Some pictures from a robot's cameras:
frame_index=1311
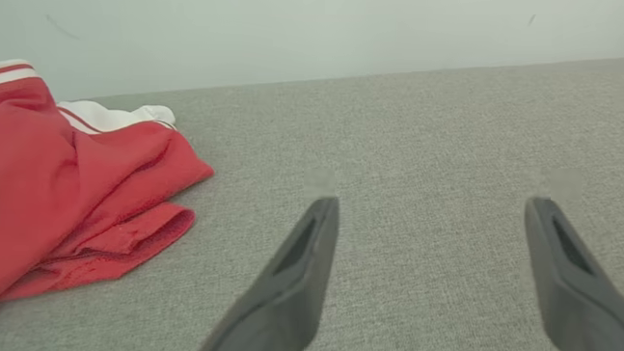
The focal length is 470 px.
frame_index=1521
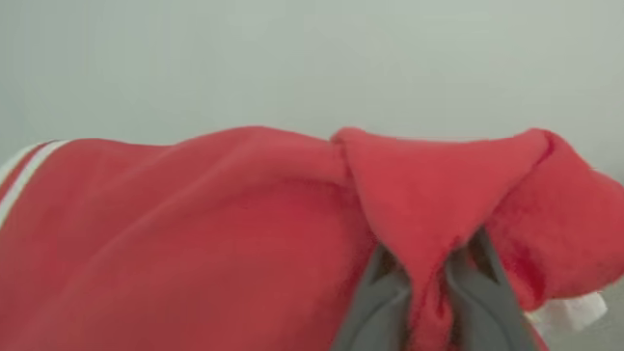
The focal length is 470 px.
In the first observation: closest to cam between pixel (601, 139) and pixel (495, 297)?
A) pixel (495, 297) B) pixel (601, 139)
A) pixel (495, 297)
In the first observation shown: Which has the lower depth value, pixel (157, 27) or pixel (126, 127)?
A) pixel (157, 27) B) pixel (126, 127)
B) pixel (126, 127)
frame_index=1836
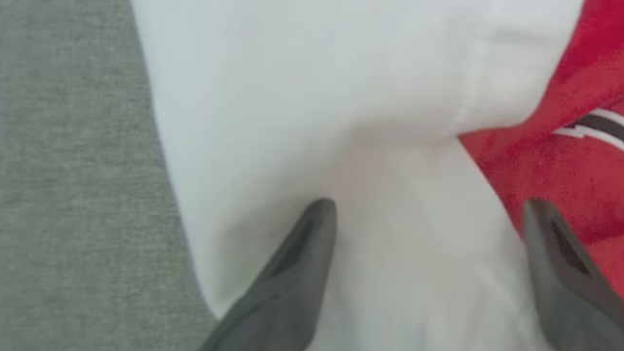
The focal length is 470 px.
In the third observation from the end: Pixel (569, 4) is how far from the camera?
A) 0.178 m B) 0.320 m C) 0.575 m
C) 0.575 m
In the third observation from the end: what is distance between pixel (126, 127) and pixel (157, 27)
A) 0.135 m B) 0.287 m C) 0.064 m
B) 0.287 m
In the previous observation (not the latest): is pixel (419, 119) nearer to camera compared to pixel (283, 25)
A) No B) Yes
A) No
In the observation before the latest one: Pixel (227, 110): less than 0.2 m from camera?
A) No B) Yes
A) No
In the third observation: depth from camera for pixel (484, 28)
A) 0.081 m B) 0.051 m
A) 0.081 m
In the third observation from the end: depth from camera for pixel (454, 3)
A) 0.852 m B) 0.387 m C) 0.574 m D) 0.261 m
C) 0.574 m
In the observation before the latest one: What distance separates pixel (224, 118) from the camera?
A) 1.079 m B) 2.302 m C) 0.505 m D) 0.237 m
C) 0.505 m
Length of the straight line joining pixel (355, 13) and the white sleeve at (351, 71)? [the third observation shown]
0.011 m.
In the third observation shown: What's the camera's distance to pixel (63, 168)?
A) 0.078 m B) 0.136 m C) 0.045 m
B) 0.136 m
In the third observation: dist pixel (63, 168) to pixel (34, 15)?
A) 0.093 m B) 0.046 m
B) 0.046 m
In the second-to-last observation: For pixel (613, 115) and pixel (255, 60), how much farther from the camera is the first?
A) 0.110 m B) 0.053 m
A) 0.110 m
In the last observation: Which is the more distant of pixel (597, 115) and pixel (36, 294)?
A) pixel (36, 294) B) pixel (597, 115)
A) pixel (36, 294)
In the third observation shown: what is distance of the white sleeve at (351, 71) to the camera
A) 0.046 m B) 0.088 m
B) 0.088 m
